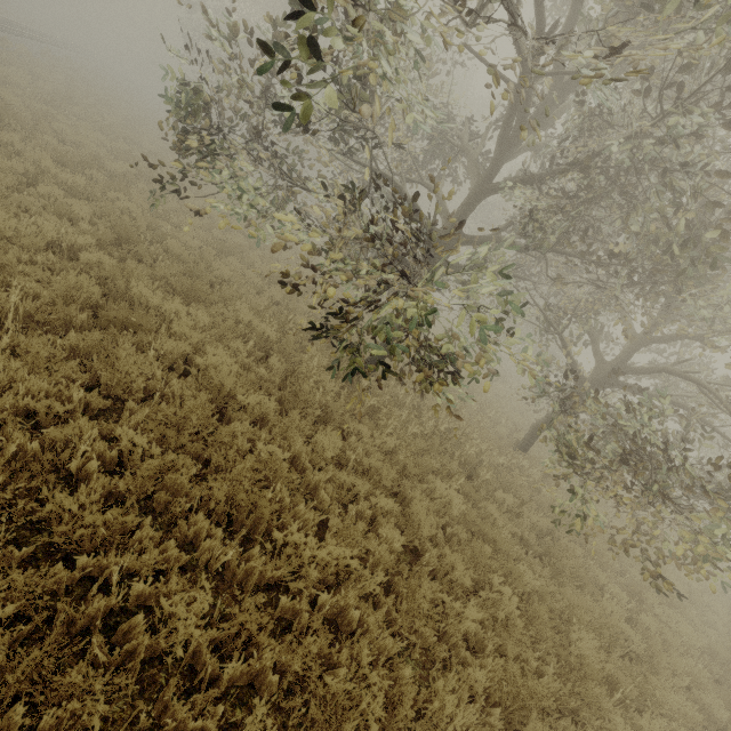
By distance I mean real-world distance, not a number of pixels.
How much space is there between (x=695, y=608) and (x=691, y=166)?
10811 mm

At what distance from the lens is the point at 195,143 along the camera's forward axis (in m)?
6.97

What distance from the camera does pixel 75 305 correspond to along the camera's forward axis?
5508 mm

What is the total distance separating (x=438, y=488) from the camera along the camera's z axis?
6.82 meters

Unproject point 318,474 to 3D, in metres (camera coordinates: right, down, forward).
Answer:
(-0.71, 1.64, 5.51)

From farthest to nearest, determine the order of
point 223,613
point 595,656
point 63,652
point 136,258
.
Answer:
point 136,258 > point 595,656 > point 223,613 > point 63,652

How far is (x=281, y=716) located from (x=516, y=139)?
1025 cm

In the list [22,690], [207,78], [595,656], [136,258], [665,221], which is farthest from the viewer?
[136,258]

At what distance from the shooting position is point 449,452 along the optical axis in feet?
29.5

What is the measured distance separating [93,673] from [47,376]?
3169 millimetres

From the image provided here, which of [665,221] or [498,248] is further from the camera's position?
[665,221]

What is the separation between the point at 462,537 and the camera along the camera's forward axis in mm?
6387

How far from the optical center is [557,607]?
6027mm

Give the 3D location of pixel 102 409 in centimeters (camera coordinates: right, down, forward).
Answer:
(-337, 56, 467)

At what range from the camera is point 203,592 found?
3.55 meters

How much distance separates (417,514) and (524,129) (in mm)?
5068

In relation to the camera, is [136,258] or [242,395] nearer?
[242,395]

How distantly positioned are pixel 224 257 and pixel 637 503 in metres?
12.1

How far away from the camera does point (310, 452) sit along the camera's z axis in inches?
228

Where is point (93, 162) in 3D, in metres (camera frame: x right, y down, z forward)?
(-8.06, -6.00, 10.81)

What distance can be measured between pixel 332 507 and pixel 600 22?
777 centimetres

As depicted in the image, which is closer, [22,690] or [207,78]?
[22,690]

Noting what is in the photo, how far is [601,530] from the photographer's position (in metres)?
5.75
